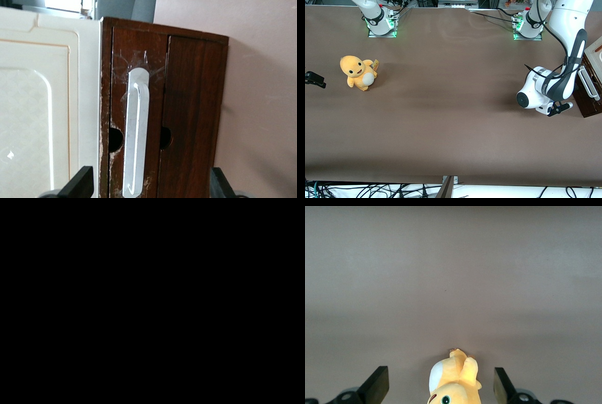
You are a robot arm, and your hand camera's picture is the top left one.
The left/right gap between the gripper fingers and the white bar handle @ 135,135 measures 2.7 cm to the left.
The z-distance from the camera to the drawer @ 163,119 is 31.8 cm.
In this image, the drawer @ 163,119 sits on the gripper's right.
